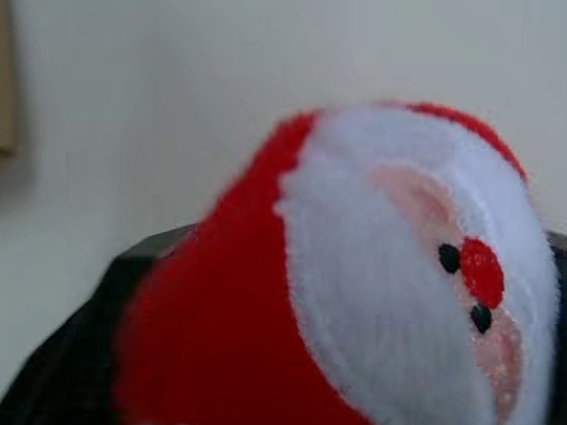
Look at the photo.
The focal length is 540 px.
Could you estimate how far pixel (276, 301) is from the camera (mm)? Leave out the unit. 58
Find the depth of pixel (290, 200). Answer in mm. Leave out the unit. 63
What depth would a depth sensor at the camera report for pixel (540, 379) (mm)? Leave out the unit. 68
